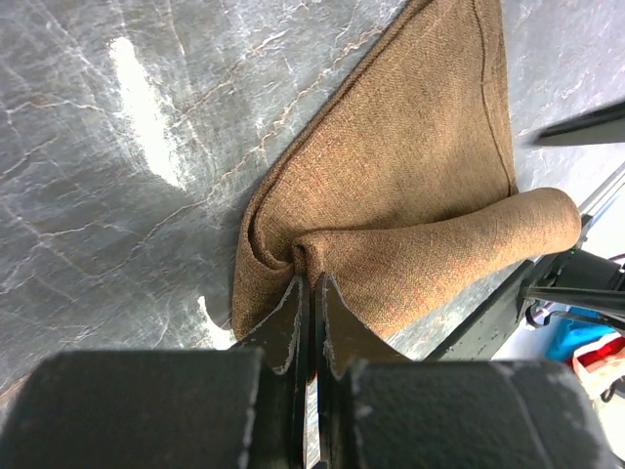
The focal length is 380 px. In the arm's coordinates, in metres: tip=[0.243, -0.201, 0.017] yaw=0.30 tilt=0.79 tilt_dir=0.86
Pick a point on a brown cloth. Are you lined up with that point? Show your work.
Brown cloth: pixel (365, 202)
Where the gripper would land if it went straight down: (293, 269)
Offset right in the picture ≈ 0.039 m
Offset up in the picture ≈ 0.019 m
Picture right, in the arm's axes = (cos(yaw), sin(yaw)) = (cos(0.30), sin(0.30)) = (0.955, 0.296)
Picture up, in the arm's axes = (-sin(yaw), cos(yaw)) = (-0.296, 0.955)
Move = offset right × picture right + offset up × picture up = 0.039 × (0.955, 0.296) + 0.019 × (-0.296, 0.955) = (0.032, 0.030) m
New position = tip + move = (0.243, -0.201) + (0.032, 0.030) = (0.275, -0.171) m
Distance to move = √(0.032² + 0.030²) = 0.044 m
Lined up (within 0.02 m)? 0.044 ≥ 0.02, so no
